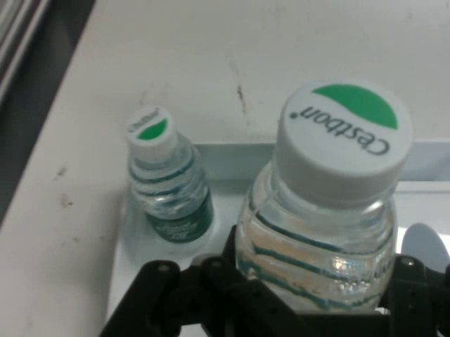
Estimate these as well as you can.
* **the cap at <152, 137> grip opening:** 1.2 inches.
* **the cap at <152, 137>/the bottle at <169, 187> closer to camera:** The cap.
